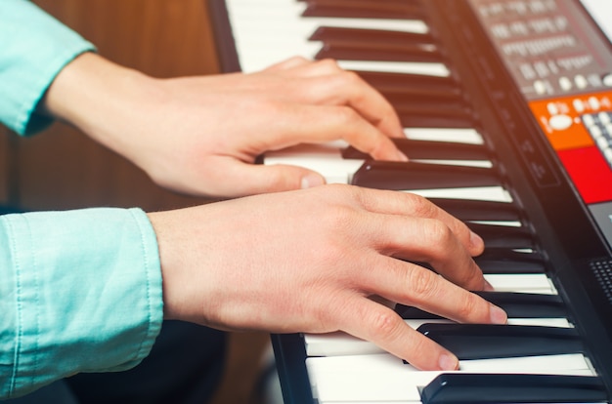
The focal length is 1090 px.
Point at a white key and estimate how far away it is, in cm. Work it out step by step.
Position in the image: (369, 347)
Edges: (306, 347), (564, 318)
Span in pixels = √((564 - 306)² + (347 - 318)²) = 260 px
Real span ≈ 12.8 cm
Distance = focal length · real span / span in pixels = 1090 · 12.8 / 260 = 53.7 cm
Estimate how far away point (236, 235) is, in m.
0.539
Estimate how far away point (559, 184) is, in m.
0.608
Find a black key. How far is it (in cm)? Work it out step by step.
Position in the image: (506, 303)
Edges: (395, 309), (563, 305)
Span in pixels = √((563 - 395)² + (309 - 305)²) = 168 px
Real span ≈ 8.6 cm
Distance = focal length · real span / span in pixels = 1090 · 8.6 / 168 = 55.8 cm
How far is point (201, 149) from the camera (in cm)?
60.9
